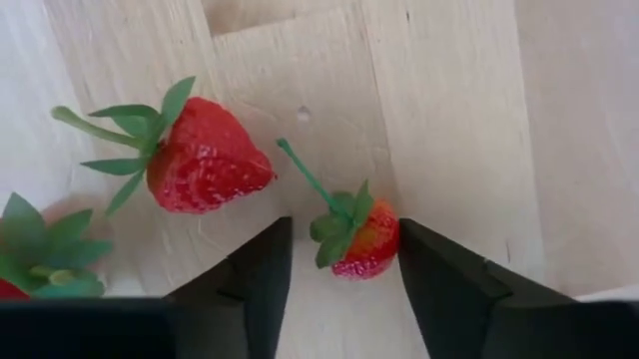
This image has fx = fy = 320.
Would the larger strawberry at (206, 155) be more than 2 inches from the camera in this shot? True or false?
true
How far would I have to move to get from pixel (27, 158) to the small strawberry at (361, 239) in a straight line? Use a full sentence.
distance from pixel (27, 158) to the small strawberry at (361, 239) is roughly 4.4 inches
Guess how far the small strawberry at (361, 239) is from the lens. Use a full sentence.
The photo places the small strawberry at (361, 239) at a depth of 3.8 inches.
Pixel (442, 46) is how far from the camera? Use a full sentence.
From the viewpoint of this photo, pixel (442, 46) is 4.0 inches away.
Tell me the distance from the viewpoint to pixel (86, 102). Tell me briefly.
The distance between the lens and pixel (86, 102) is 4.0 inches.
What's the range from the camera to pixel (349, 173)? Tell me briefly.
The camera depth at pixel (349, 173) is 4.2 inches.
